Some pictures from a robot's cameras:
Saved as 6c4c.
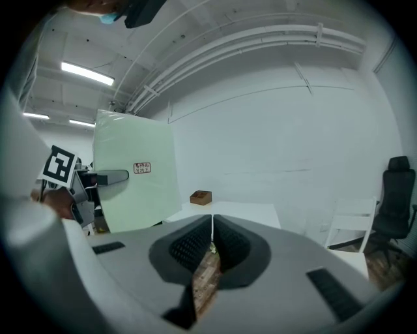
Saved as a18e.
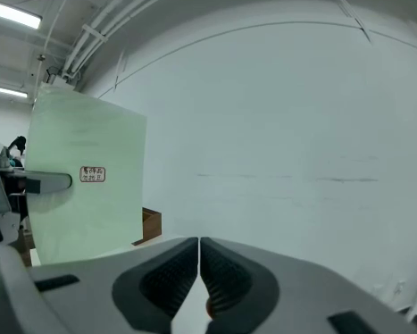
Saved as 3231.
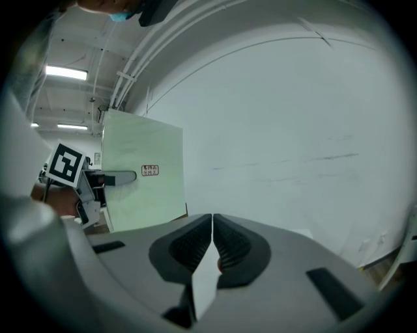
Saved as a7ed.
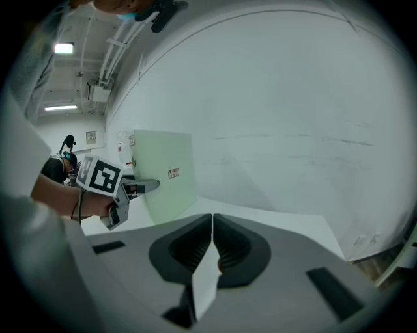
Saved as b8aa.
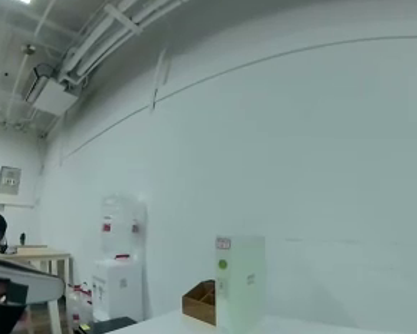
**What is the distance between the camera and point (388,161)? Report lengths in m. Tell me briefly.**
0.74m, roughly.

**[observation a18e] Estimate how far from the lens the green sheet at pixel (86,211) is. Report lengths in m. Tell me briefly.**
About 0.20m from the camera.

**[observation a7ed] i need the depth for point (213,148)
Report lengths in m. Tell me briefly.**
Somewhere near 0.62m.

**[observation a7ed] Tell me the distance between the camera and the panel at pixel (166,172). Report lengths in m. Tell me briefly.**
It's about 0.32m away.

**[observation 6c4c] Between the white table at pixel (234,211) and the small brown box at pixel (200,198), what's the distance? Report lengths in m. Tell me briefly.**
About 0.40m.

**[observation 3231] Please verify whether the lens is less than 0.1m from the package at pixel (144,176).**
No.

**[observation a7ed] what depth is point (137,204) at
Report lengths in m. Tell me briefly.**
I'd say 0.44m.

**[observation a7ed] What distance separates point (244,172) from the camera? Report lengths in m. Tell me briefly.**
That's 0.55m.

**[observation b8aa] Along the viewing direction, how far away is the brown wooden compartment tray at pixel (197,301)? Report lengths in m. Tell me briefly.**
Estimated at 0.70m.

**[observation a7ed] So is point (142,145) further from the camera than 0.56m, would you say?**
No.

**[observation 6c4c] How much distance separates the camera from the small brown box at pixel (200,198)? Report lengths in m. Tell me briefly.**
1.04m or so.

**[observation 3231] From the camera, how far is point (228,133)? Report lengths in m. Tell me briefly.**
Roughly 0.68m from the viewpoint.

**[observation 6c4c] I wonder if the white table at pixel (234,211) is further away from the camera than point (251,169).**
No.

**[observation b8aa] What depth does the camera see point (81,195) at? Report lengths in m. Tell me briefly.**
Its depth is about 2.67m.

